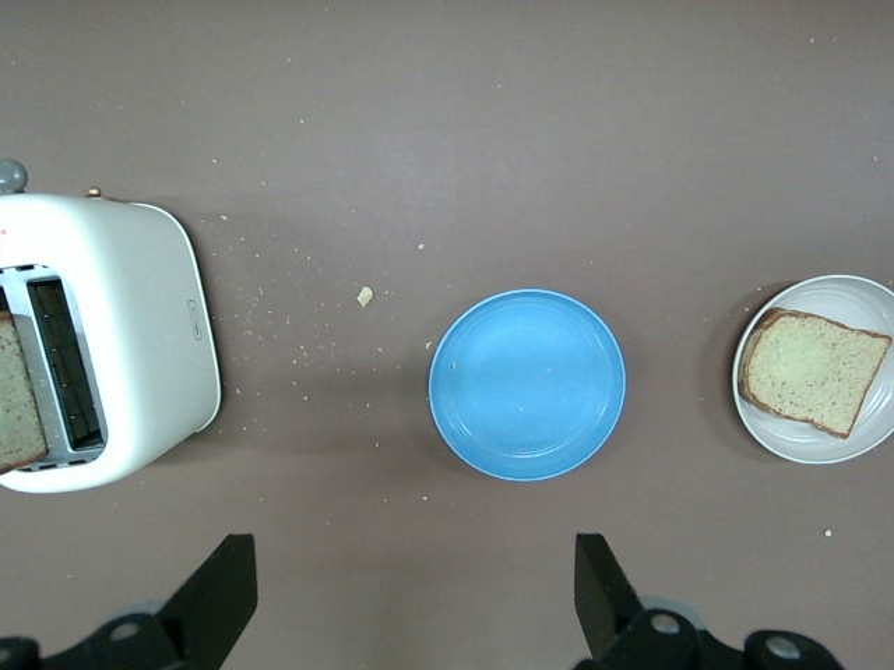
**With the camera turning leftward, would whatever is at the centre of the current view leave the shot earlier or later than the toaster?**
earlier

**Suppose the toaster and a cup placed at the exact middle of the image trade positions. Which way does the toaster travel, left or right?**
right

